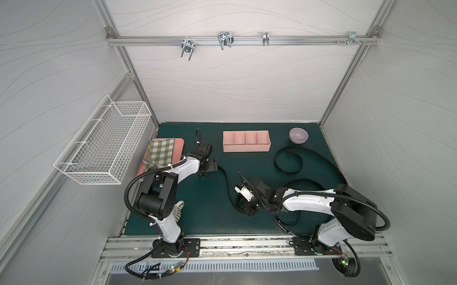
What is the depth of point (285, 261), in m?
0.722
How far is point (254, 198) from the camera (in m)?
0.694
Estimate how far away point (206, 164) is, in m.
0.745
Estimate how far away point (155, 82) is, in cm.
100.8
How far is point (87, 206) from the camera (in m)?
0.661
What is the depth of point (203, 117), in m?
1.211
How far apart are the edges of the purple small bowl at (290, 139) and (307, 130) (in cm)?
13.3
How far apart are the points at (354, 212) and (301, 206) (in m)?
0.146
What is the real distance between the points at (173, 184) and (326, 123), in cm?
114.7
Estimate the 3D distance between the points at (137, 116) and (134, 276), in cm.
62.6
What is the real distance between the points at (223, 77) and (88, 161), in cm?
73.8
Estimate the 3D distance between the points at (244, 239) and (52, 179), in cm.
72.9
